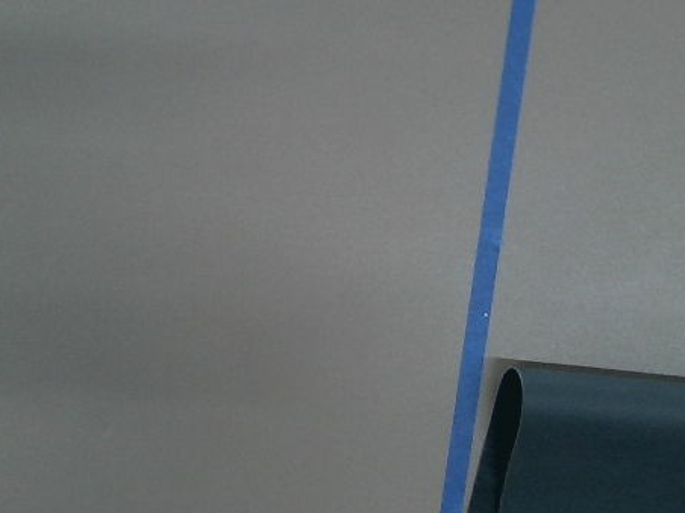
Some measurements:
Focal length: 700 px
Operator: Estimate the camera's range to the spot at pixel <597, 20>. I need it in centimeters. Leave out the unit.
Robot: 30.8
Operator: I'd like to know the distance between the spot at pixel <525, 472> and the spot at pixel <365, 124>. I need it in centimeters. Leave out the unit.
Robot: 16.9
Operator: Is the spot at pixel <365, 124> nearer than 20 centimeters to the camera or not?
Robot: no
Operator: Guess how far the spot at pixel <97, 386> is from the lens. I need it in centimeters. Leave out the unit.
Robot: 30.4
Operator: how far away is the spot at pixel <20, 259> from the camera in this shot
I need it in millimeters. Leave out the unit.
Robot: 298
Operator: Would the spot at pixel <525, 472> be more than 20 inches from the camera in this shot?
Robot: no
